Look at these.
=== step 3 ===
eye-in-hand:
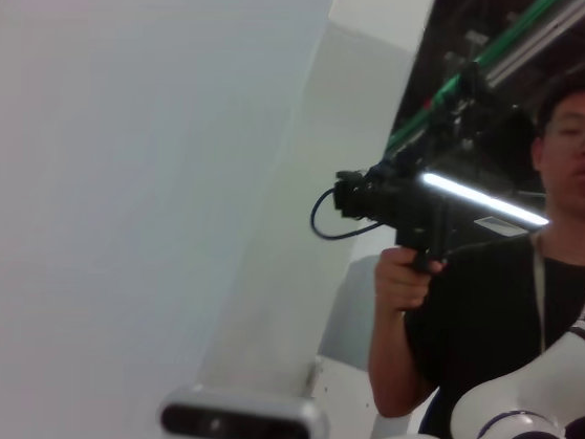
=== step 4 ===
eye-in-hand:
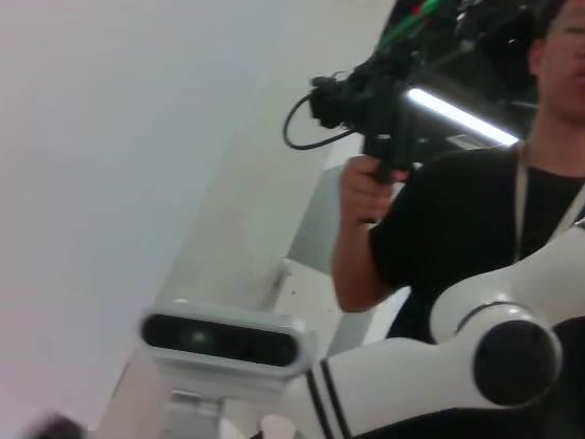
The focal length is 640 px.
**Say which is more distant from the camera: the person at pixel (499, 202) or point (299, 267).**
point (299, 267)

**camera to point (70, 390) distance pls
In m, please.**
0.64 meters

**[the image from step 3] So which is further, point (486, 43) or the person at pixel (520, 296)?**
point (486, 43)

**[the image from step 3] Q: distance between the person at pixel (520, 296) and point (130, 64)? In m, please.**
0.60 meters

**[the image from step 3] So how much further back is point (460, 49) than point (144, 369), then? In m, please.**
3.60 meters

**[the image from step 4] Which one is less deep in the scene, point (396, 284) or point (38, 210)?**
point (38, 210)

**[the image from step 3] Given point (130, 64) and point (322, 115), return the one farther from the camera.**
point (322, 115)

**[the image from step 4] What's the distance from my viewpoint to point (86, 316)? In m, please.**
0.65 meters

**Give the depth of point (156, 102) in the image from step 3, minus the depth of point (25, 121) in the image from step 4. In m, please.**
0.12 meters

